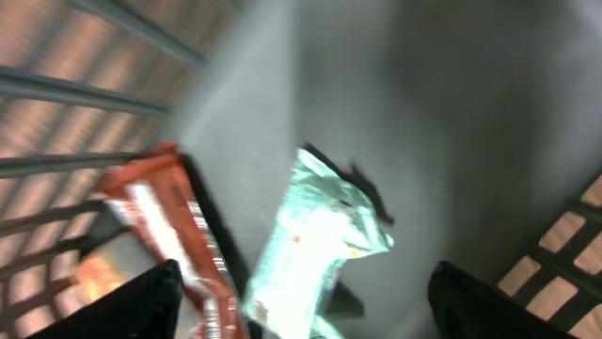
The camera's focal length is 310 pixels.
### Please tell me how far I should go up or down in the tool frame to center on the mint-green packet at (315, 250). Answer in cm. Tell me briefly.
It's 4.0 centimetres down.

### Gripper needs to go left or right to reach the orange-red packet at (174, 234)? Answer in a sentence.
In this image, the orange-red packet at (174, 234) sits on the gripper's left.

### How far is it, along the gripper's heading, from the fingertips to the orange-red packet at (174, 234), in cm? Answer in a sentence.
Along the gripper's pointing direction, the orange-red packet at (174, 234) lies ahead of the fingertips by 7.6 centimetres.

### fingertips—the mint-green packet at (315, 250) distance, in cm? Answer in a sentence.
The separation between the fingertips and the mint-green packet at (315, 250) measures 7.2 centimetres.

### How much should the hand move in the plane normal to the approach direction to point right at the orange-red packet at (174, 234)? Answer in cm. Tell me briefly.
You'd move 7.6 centimetres left and 4.3 centimetres down.

